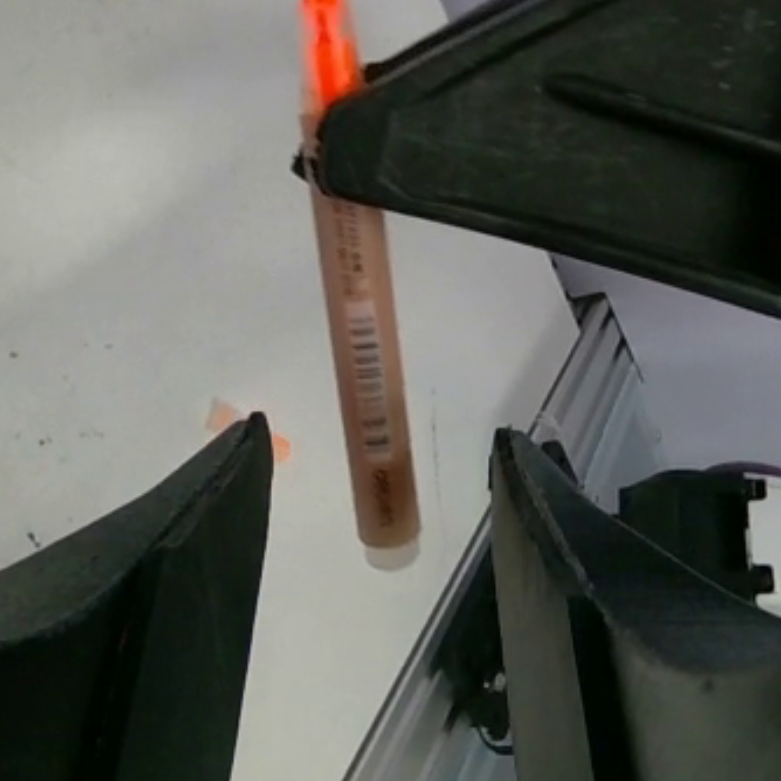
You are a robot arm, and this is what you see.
### Forward gap along the tool axis between gripper tips and the pen located at x=351, y=230 in centimeters? Number only.
1.9

### So if I just push forward from here, do I pass within 1 centimeter of the pen located at x=351, y=230?
No.

